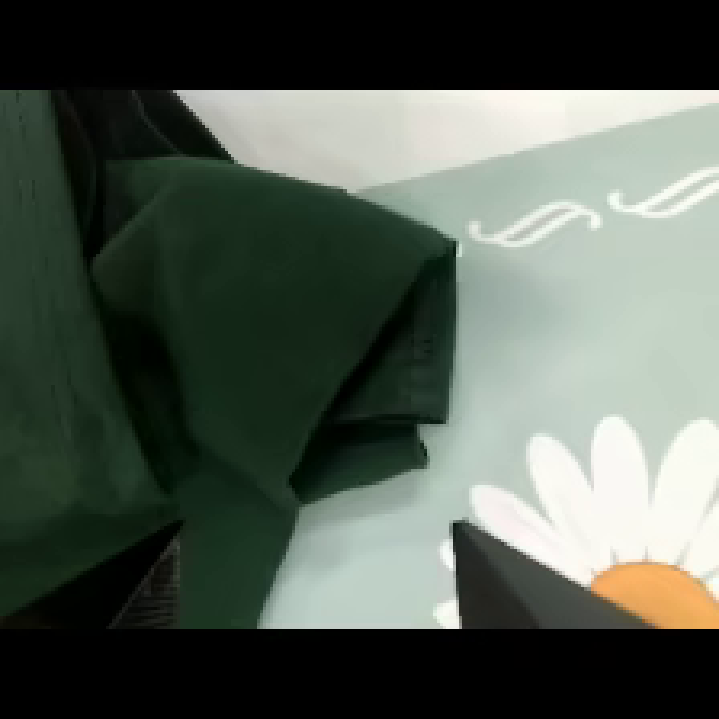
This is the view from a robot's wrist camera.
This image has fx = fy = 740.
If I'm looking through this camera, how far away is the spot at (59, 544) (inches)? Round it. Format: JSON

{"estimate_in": 9}

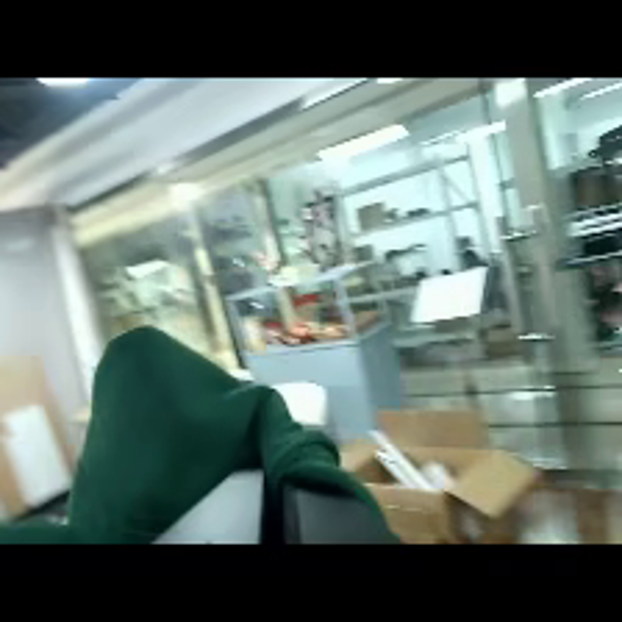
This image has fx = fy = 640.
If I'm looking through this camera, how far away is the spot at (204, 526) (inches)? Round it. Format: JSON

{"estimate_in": 5}

